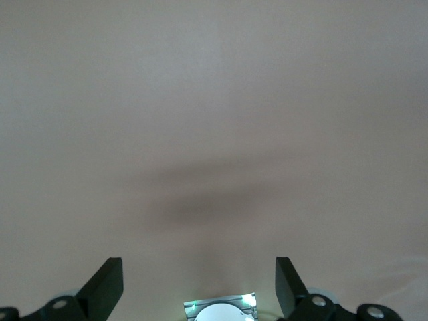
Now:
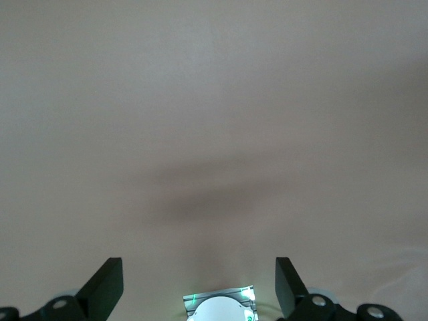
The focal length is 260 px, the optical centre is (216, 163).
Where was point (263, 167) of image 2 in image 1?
[268, 173]
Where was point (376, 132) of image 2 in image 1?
[381, 140]
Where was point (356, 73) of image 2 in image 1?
[363, 81]
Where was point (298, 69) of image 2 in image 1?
[305, 75]
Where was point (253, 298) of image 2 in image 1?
[255, 305]
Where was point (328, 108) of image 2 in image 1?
[334, 115]
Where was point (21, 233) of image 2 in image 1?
[20, 234]
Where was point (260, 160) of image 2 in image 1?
[265, 165]
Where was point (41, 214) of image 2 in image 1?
[42, 216]
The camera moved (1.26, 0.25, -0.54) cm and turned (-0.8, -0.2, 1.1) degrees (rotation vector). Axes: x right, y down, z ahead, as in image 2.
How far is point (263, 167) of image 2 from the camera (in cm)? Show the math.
Match in image 1: (268, 173)
Lens distortion: small
Corrected for the turn = (268, 173) rotated by (0.8, 0.2, -1.1) degrees = (269, 168)
Shift in x = 269 - 263 = 6 px, too small to triangulate
Depth: about 62.0 cm
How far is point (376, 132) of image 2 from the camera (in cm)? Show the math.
Match in image 1: (381, 140)
Lens distortion: small
Corrected for the turn = (381, 140) rotated by (0.8, 0.2, -1.1) degrees = (382, 133)
Shift in x = 382 - 376 = 6 px, too small to triangulate
Depth: about 61.0 cm
